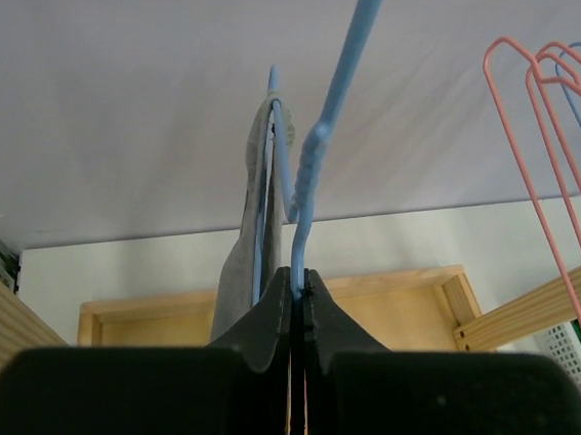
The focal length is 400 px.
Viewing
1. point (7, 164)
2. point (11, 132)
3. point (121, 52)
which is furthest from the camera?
point (7, 164)

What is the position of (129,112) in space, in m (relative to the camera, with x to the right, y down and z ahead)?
(-0.159, -0.104, 0.401)

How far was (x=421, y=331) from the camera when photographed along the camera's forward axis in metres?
0.62

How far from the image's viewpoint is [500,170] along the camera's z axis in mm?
699

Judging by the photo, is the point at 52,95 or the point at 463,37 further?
the point at 463,37

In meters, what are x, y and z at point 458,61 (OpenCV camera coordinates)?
(0.188, -0.175, 0.440)

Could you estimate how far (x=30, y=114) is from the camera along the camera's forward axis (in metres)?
0.38

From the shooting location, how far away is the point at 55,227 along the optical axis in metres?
0.55

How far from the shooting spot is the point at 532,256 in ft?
2.50

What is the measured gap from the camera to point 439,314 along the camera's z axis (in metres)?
0.64

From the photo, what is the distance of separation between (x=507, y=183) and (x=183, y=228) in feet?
1.98

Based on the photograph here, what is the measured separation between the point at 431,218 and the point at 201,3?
0.58 m

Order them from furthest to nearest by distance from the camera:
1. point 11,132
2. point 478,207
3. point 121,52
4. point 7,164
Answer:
1. point 478,207
2. point 7,164
3. point 11,132
4. point 121,52

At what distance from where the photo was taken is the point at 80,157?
440 mm

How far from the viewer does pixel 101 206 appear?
52.7cm

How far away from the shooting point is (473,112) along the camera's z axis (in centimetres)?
53.0

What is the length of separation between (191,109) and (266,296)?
346mm

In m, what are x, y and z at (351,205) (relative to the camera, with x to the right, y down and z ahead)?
(0.106, -0.021, 0.682)

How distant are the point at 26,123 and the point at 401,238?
1.884 ft

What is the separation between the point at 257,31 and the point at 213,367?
1.202ft

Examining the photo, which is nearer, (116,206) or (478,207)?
(116,206)

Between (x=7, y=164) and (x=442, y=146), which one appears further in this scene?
(x=442, y=146)
